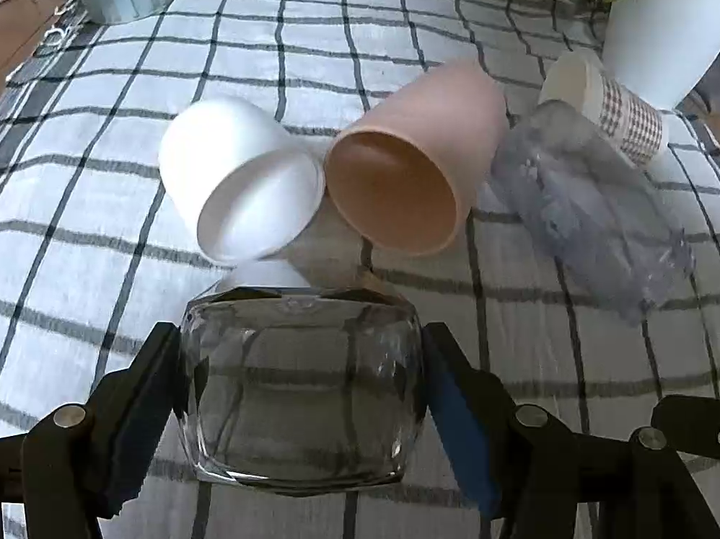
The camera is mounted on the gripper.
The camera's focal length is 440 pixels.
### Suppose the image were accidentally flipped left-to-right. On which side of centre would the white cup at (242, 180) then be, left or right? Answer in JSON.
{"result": "right"}

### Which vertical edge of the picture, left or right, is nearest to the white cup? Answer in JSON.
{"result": "left"}

